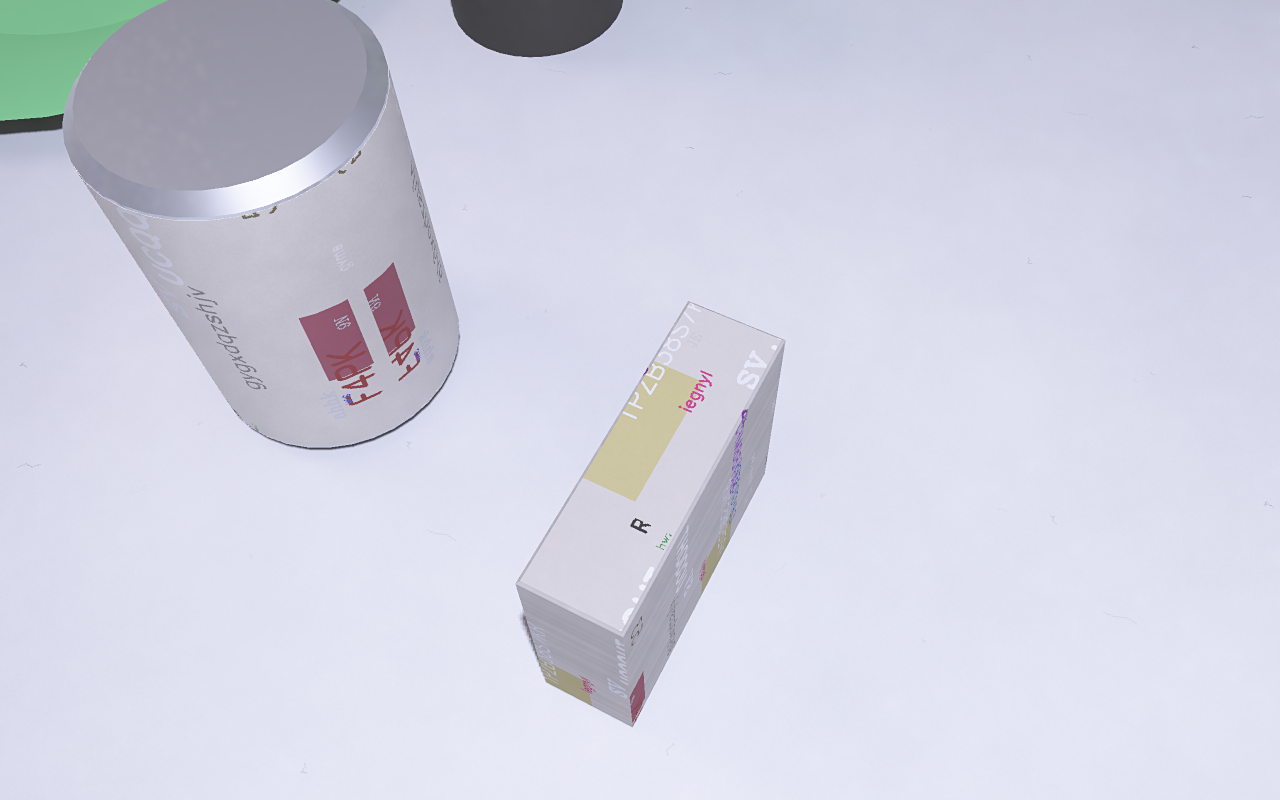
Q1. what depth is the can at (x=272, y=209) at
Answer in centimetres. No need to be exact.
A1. 24

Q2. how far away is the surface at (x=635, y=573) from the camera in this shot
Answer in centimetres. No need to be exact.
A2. 23

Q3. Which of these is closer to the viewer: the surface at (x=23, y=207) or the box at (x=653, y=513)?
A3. box at (x=653, y=513)

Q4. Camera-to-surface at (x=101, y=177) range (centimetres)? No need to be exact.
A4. 24

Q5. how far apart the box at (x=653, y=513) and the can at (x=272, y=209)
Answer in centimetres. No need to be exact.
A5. 10

